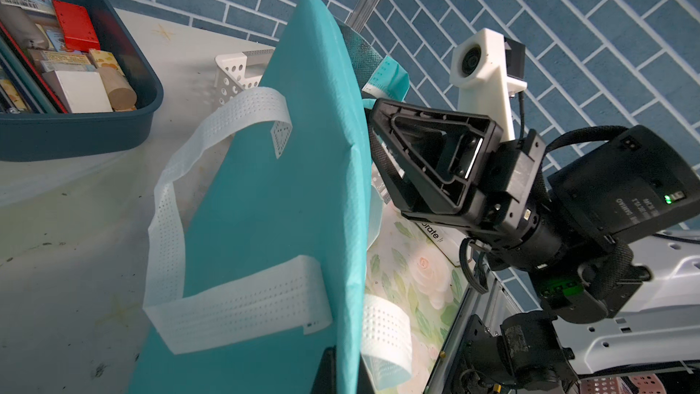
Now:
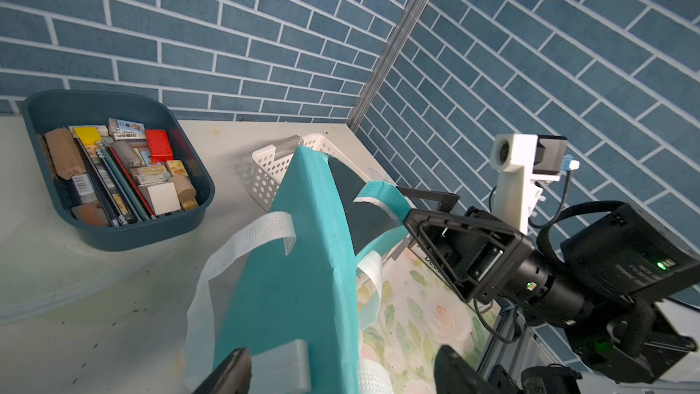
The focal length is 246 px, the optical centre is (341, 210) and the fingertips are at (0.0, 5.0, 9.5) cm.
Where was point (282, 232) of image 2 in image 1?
[272, 113]
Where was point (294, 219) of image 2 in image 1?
[288, 101]
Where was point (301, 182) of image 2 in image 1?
[305, 38]
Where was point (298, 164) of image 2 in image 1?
[302, 14]
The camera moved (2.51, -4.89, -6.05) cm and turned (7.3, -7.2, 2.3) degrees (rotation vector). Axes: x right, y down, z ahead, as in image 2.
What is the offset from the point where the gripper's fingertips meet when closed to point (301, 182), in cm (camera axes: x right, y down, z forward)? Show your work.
Match in image 1: (305, 38)
Lens distortion: small
With the camera's turn undone = (305, 38) rotated by (-7.3, 7.2, -2.3) degrees = (332, 83)
Disparity in y = 83 − 182 = -99 px
Pixels from centre = 83 − 210 = -127 px
Depth = (focal length × move down − pixels from centre × move ahead) / disparity = (246 × (-4.89) − (-127) × (-6.05)) / (-99) = (-1202.94 − 768.35) / (-99) = -1971.29 / (-99) = 19.9 cm
Right of the camera ≈ -3.3 cm
Down from the camera ≈ -2.1 cm
From the fingertips = (right, down, depth) − fingertips = (-3.3, -2.1, 19.9) − (0.0, 5.0, 9.5) = (-3.3, -7.1, 10.4) cm
Between the fingers? no
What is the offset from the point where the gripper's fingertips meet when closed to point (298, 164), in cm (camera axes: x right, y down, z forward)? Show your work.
Match in image 1: (302, 14)
Lens distortion: small
With the camera's turn undone = (302, 14) rotated by (-7.3, 7.2, -2.3) degrees = (329, 64)
Disparity in y = 64 − 164 = -100 px
Pixels from centre = 64 − 210 = -146 px
Depth = (focal length × move down − pixels from centre × move ahead) / disparity = (246 × (-4.89) − (-146) × (-6.05)) / (-100) = (-1202.94 − 883.3) / (-100) = -2086.24 / (-100) = 20.9 cm
Right of the camera ≈ -3.7 cm
Down from the camera ≈ -3.7 cm
From the fingertips = (right, down, depth) − fingertips = (-3.7, -3.7, 20.9) − (0.0, 5.0, 9.5) = (-3.7, -8.7, 11.4) cm
Between the fingers? no
